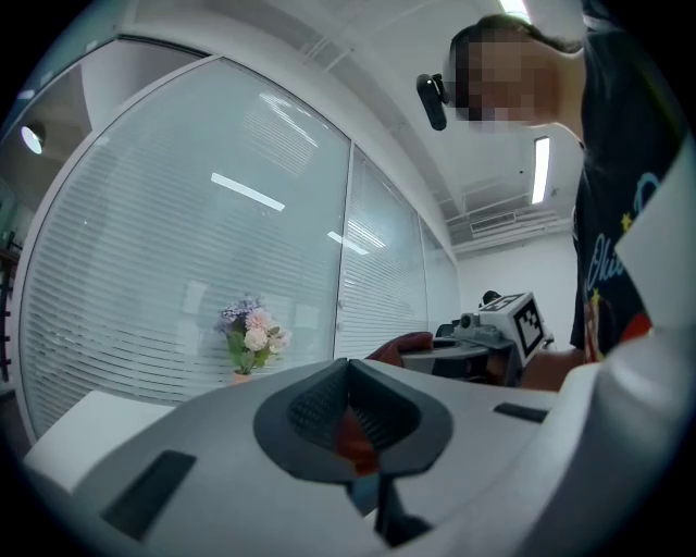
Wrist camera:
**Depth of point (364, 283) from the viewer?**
85.2 cm

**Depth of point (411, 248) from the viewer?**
142.1 cm

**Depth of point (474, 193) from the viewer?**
242.9 cm

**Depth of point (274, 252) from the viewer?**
53.8 cm

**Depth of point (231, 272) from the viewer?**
42.9 cm

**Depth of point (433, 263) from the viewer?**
188.0 cm

